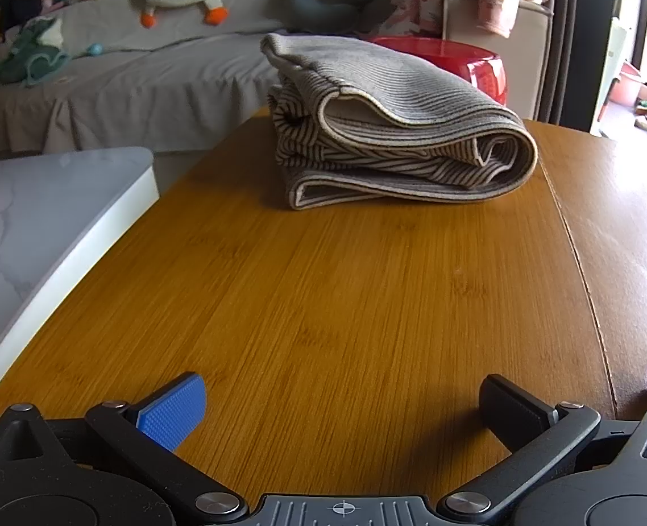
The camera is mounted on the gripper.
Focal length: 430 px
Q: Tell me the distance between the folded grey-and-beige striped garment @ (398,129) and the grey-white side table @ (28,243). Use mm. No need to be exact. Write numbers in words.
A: Four hundred ninety-two millimetres
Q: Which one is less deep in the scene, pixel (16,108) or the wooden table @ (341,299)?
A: The wooden table @ (341,299)
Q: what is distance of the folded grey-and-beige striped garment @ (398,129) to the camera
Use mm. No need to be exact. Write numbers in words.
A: Two hundred thirty-eight millimetres
